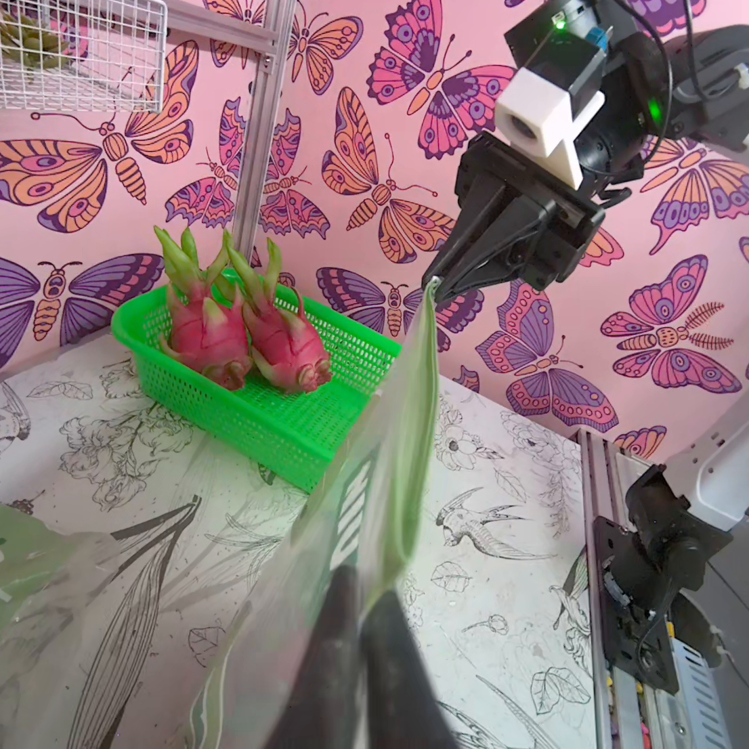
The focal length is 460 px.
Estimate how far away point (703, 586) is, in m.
0.585
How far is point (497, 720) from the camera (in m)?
0.390
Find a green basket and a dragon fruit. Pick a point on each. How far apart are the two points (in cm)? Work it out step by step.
Green basket: pixel (288, 431), depth ≈ 46.1 cm
Dragon fruit: pixel (207, 335), depth ≈ 55.7 cm
Gap in the image plane ≈ 14.6 cm
Depth gap = 55.7 − 46.1 = 9.6 cm
Straight-line distance = √(gap in the image plane² + depth gap²) = √(14.6² + 9.6²) = 17.5 cm
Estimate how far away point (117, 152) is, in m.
0.604
